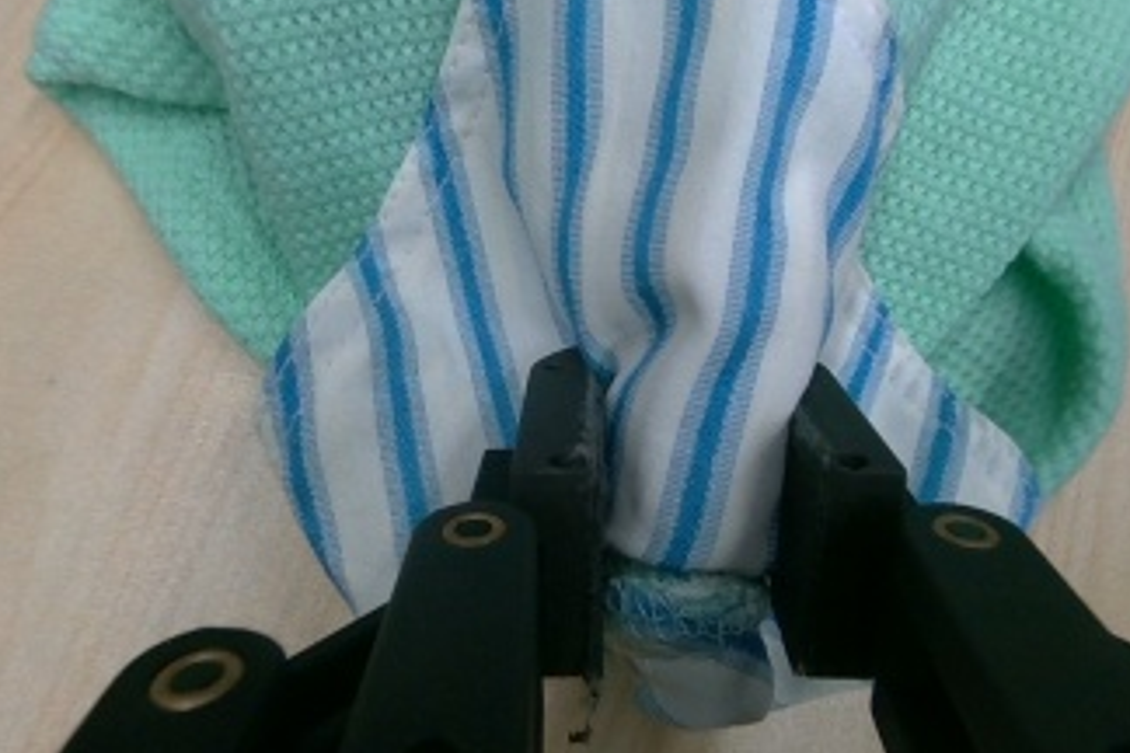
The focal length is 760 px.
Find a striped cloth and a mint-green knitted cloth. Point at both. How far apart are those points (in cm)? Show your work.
Striped cloth: pixel (626, 203), depth ≈ 8.6 cm
Mint-green knitted cloth: pixel (235, 57), depth ≈ 9.7 cm
Gap in the image plane ≈ 5.5 cm
Depth gap = 9.7 − 8.6 = 1.1 cm
Straight-line distance = √(gap in the image plane² + depth gap²) = √(5.5² + 1.1²) = 5.6 cm
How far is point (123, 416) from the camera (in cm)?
11.3
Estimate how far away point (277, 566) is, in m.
0.109
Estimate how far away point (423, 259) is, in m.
0.099
